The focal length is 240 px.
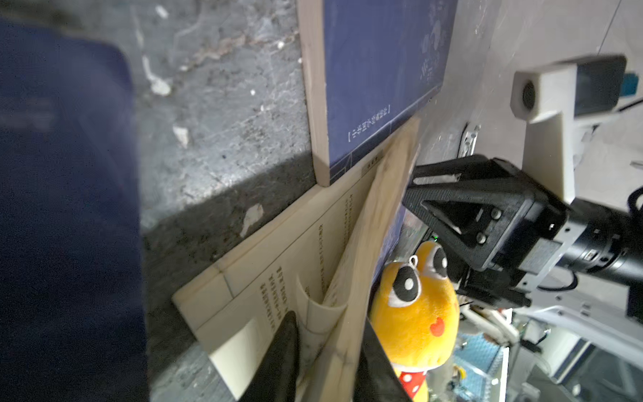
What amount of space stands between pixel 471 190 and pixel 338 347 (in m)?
0.150

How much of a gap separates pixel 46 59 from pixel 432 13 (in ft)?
0.645

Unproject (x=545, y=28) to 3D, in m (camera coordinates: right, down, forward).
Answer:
(0.455, -0.327, 0.465)

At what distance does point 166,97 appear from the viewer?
0.196 feet

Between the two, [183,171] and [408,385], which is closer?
[183,171]

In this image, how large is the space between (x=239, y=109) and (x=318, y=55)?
36 mm

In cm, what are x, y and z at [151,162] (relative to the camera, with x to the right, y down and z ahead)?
(-4.3, -0.9, 6.2)

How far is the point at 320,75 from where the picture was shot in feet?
0.299

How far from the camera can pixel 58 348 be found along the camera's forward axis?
0.047 metres

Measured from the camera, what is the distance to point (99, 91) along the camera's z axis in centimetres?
3.7

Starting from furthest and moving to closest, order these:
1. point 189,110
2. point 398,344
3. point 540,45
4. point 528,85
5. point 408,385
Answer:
point 540,45 → point 408,385 → point 398,344 → point 528,85 → point 189,110

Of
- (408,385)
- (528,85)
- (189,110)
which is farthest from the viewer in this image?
(408,385)

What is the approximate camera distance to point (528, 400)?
2.195 feet

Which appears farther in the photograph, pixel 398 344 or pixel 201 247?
pixel 398 344

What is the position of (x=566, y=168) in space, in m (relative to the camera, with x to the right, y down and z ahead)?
(0.160, -0.020, 0.155)

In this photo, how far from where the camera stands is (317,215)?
0.411 ft

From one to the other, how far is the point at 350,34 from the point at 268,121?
0.048 m

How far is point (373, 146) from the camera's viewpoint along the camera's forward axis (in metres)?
0.146

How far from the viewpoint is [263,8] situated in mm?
72

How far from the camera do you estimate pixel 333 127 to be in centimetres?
10.6

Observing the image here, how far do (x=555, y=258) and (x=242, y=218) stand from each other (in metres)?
0.206

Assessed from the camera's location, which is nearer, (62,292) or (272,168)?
(62,292)

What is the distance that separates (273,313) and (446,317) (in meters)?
0.183
